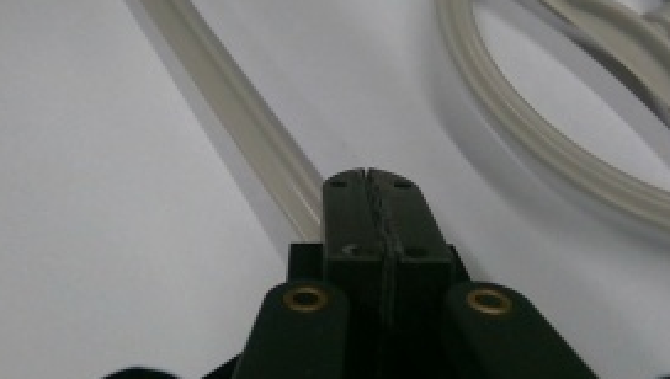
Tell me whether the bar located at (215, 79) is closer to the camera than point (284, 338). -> Nope.
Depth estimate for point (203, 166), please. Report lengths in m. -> 0.145
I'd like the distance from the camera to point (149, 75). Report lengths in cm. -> 15.9
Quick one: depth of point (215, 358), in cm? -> 11.1
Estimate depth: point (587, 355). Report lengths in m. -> 0.120
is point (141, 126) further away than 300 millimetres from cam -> Nope.
